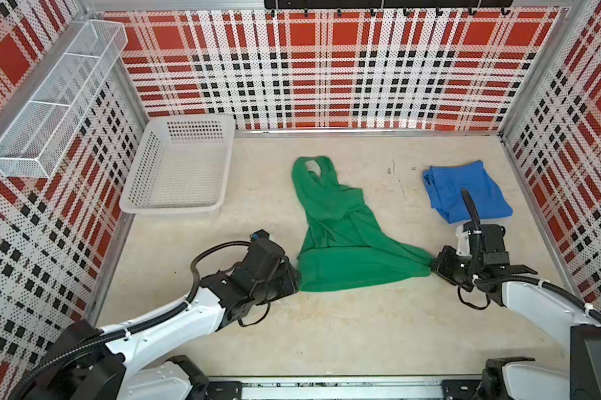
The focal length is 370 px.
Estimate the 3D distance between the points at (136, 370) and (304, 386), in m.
0.423
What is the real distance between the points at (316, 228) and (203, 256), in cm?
32.9
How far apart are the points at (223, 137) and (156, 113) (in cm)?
24.2
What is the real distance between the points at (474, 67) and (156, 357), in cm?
105.9
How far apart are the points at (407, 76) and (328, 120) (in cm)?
29.8
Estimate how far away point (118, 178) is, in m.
1.090
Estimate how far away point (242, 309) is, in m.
0.630
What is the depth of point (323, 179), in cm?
110.2
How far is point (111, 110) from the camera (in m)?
1.068
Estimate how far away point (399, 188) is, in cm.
109.8
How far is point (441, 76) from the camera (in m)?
1.135
